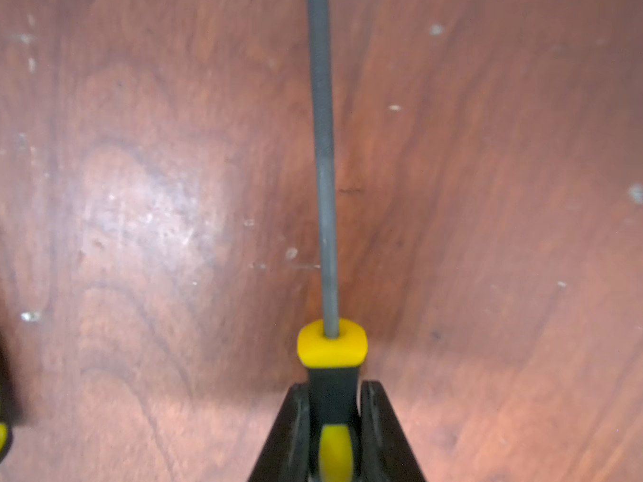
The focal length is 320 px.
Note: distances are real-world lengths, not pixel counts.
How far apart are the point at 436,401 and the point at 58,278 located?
0.392 ft

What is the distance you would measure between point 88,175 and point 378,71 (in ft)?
0.237

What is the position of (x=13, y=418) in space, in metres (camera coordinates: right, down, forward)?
(-0.091, 0.049, 0.104)

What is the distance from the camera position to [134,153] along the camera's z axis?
3.05 inches

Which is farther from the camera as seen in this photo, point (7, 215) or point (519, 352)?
point (519, 352)

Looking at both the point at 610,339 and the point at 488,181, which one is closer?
the point at 488,181

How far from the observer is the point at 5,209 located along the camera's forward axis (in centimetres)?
8.1

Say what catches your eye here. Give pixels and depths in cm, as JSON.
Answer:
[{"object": "yellow collar", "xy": [330, 343], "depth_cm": 8.7}]

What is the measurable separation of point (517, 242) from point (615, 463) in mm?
119

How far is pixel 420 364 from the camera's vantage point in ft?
0.349

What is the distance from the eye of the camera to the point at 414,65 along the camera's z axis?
7.3cm

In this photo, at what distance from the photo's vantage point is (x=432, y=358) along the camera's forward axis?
106 mm

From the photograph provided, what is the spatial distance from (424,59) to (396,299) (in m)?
0.061

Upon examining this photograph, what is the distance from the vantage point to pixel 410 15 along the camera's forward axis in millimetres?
69

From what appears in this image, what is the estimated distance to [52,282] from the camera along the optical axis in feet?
0.290

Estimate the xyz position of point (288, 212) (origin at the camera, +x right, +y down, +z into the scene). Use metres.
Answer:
(-0.008, -0.007, 0.085)

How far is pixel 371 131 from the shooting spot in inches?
3.08
